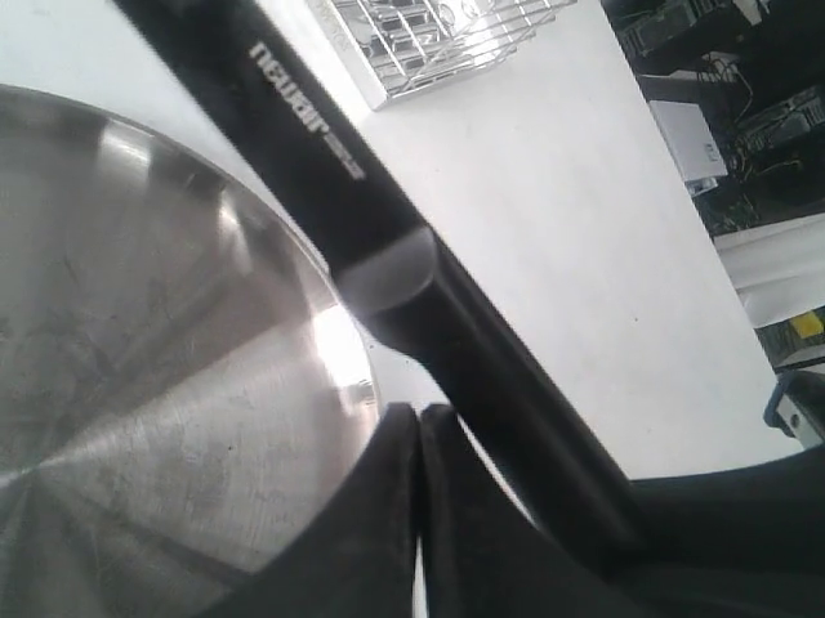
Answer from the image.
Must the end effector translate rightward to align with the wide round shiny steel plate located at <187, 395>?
nope

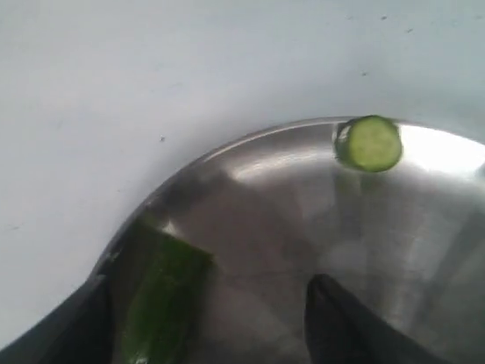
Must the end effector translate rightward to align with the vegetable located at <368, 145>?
yep

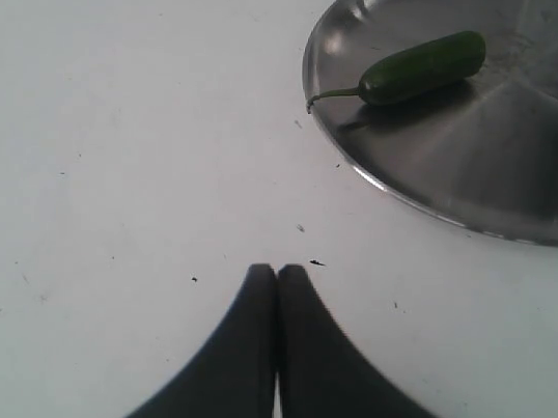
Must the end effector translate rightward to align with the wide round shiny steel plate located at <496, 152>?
yep

